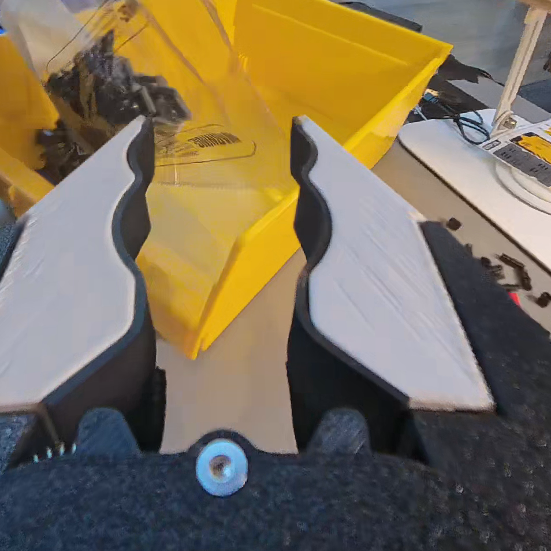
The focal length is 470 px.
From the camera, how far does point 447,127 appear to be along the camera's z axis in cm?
45.6

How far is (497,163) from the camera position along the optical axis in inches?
16.68

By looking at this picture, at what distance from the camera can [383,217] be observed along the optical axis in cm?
9.7

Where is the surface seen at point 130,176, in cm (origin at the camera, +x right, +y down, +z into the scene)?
(-3.3, -2.3, 10.0)

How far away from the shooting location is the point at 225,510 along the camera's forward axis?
0.058 m

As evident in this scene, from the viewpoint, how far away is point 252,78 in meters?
0.446

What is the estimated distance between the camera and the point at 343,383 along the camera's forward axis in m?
0.076

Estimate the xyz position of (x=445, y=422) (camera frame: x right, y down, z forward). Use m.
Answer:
(0.021, 0.017, 0.069)

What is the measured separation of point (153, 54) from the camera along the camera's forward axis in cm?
16.6

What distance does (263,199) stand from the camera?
1.058ft

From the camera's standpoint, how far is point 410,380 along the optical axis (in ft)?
0.236

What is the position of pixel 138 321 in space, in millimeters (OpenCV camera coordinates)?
(-22, 6, 74)
